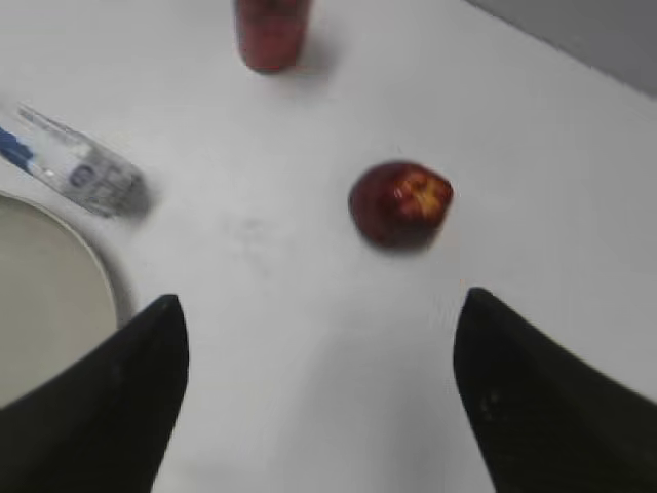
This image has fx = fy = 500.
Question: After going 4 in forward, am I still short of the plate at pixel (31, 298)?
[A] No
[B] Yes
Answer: B

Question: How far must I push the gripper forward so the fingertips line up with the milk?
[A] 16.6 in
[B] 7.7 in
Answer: B

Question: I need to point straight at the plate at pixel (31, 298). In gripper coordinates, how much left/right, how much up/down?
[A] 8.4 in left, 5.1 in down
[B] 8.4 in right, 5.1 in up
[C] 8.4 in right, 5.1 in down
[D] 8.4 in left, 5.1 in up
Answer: A

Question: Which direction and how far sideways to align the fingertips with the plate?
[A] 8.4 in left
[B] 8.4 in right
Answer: A

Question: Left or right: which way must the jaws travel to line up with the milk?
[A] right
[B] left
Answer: B

